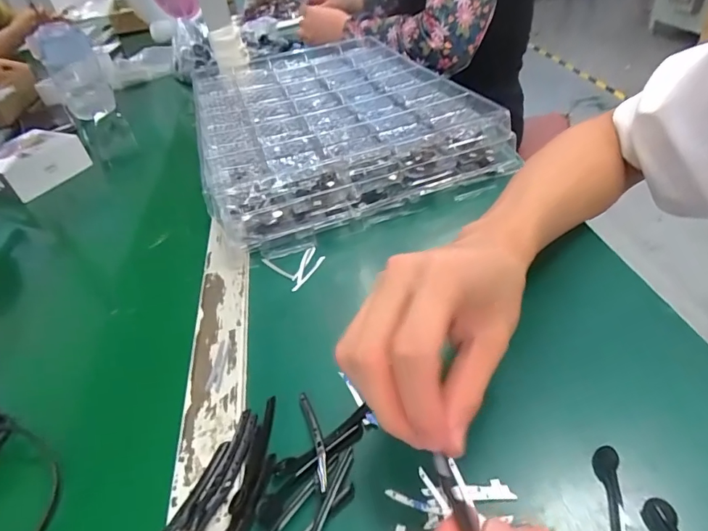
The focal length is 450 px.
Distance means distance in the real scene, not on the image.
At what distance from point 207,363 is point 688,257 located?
4.868ft

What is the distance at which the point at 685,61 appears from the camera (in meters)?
0.33

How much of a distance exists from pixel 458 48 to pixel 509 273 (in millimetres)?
575

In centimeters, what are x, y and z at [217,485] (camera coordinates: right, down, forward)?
(-7.7, 12.4, 26.1)

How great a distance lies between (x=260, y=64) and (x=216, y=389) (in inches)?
23.70

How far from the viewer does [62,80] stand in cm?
85.2

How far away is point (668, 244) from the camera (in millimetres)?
1353

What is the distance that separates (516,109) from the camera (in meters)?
0.97

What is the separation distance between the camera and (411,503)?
24.1 cm

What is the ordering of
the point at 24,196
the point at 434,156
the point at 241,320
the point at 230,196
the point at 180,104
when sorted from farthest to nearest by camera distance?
the point at 180,104
the point at 24,196
the point at 434,156
the point at 230,196
the point at 241,320

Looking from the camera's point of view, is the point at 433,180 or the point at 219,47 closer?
the point at 433,180

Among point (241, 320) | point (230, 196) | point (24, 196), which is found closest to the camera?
point (241, 320)

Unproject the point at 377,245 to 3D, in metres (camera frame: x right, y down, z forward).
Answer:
(0.023, -0.020, 0.442)

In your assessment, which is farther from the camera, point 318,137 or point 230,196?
point 318,137

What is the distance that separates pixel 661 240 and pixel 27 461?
1570 mm

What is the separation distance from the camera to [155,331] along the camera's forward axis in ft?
3.37

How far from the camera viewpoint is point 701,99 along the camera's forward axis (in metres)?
0.32

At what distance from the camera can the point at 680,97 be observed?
1.065 ft

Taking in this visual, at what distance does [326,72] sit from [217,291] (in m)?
0.43

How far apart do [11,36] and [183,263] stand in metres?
0.90

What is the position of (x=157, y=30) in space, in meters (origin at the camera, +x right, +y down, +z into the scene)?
(-0.509, -0.609, 1.181)

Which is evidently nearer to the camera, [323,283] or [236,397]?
[236,397]

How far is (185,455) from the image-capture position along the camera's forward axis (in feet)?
0.92
